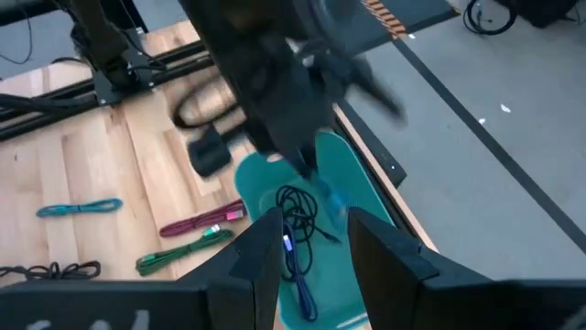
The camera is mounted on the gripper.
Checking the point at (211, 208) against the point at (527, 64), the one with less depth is the point at (211, 208).
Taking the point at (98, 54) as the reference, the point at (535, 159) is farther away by 94.6cm.
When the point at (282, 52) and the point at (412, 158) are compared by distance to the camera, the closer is the point at (282, 52).
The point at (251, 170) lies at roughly 49.4cm from the camera.
